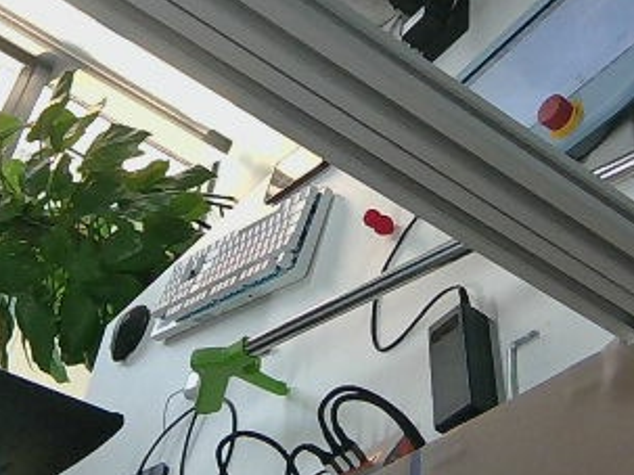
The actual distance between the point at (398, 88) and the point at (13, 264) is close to 9 ft.
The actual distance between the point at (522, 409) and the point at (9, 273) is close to 8 ft.
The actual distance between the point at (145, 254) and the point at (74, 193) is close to 1 ft.
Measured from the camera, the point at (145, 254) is 9 ft away.
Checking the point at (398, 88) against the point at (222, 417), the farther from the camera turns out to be the point at (222, 417).
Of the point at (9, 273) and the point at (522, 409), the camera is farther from the point at (9, 273).
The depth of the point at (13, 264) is 9 ft.
